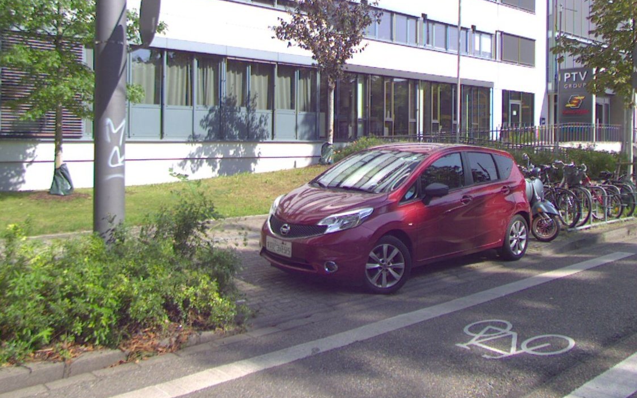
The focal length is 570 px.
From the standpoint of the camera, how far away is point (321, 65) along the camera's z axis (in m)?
16.0

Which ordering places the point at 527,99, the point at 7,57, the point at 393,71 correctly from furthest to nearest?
the point at 527,99, the point at 393,71, the point at 7,57

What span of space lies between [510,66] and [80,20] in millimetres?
25080

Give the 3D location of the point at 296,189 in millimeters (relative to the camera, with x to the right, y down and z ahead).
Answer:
(-256, -107, 6648)

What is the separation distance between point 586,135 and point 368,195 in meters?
25.9

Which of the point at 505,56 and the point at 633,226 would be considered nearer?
the point at 633,226

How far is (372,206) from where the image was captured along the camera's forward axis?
5.97 meters

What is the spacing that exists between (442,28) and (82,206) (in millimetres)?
26380

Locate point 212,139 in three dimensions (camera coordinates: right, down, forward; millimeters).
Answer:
(-3258, -1771, 17230)

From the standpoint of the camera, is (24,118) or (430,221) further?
(24,118)

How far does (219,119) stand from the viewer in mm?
17460

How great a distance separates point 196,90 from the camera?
1685 centimetres

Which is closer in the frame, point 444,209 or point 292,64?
point 444,209

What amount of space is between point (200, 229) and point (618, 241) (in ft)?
21.7

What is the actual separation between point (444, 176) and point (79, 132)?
10896mm

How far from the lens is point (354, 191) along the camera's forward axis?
6.16 meters

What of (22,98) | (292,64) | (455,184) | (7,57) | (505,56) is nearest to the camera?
(455,184)

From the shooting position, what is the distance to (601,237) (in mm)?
9304

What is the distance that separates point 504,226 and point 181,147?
11.4 metres

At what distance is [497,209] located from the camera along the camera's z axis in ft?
23.8

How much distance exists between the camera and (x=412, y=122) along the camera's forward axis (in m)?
26.8

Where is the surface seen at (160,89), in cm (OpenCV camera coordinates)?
(-462, -309, 1623)

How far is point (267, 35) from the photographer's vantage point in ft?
59.5
